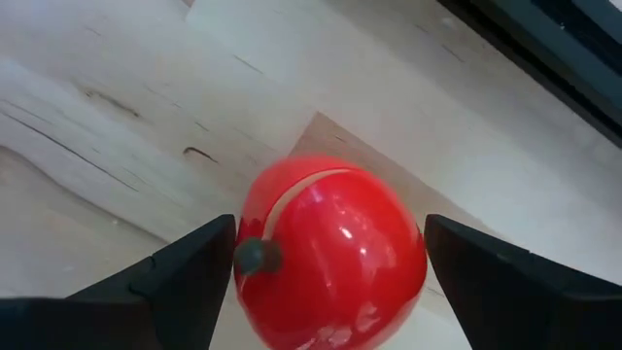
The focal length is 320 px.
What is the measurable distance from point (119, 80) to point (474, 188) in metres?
0.139

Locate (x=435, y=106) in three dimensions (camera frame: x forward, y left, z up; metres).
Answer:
(0.116, -0.046, 0.025)

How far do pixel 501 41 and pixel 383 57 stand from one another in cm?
4.1

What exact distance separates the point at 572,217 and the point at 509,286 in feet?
0.284

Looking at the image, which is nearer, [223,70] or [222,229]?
[222,229]

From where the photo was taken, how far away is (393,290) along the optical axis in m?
0.081

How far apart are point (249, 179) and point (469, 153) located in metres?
0.085

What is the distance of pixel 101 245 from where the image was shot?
0.417ft

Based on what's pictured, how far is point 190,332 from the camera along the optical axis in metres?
0.072

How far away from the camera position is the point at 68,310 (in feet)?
0.129

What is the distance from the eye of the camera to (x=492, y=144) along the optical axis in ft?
0.394

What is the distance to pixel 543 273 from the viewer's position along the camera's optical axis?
6.5 cm

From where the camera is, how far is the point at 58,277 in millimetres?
130

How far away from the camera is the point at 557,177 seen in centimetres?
12.4

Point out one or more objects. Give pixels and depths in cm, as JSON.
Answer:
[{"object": "red apple", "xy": [330, 254], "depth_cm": 7.7}]

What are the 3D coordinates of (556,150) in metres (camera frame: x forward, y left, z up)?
(0.121, -0.095, 0.009)

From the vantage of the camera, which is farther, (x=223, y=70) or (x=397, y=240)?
(x=223, y=70)

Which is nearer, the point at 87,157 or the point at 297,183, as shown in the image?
the point at 297,183
